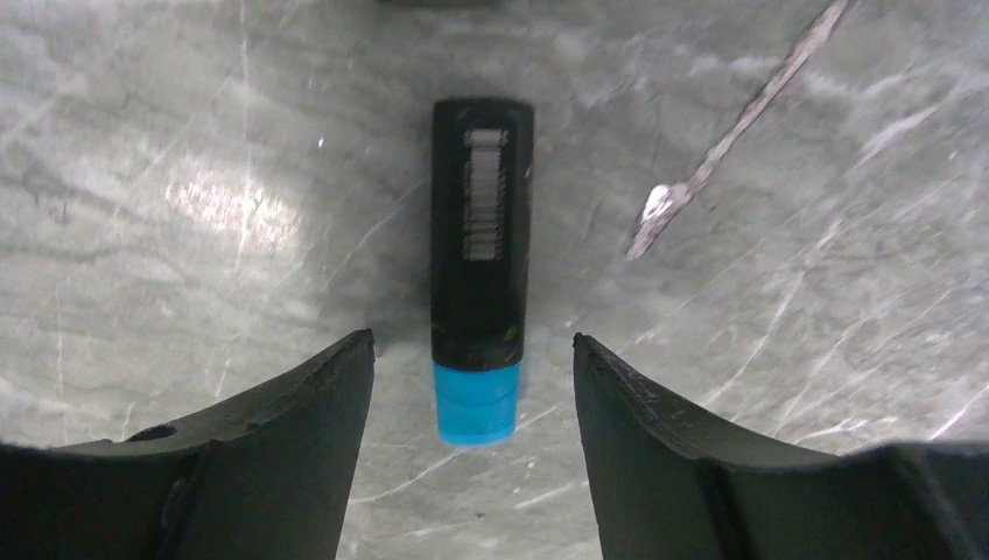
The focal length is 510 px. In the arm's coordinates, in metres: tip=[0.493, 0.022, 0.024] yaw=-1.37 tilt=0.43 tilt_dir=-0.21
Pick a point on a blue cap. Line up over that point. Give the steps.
Blue cap: at (475, 393)
Going straight down, the gripper lands at: (472, 342)
Offset right in the image ~ 0.000 m
Offset up in the image ~ -0.012 m
Image right, in the arm's axes = (cos(yaw), sin(yaw)) = (cos(-1.37), sin(-1.37)) = (0.199, -0.980)
Image up, in the arm's axes = (-sin(yaw), cos(yaw)) = (0.980, 0.199)
Move = offset right * image right + offset up * image up = 0.000 * (0.199, -0.980) + (-0.012) * (0.980, 0.199) = (-0.012, -0.002) m
Target = tip + move = (0.493, 0.022) + (-0.012, -0.002) = (0.481, 0.020) m
Distance to move = sqrt((-0.012)**2 + (-0.002)**2) = 0.012 m
Lined up before the move (within 0.02 m)? 0.012 < 0.02, so yes
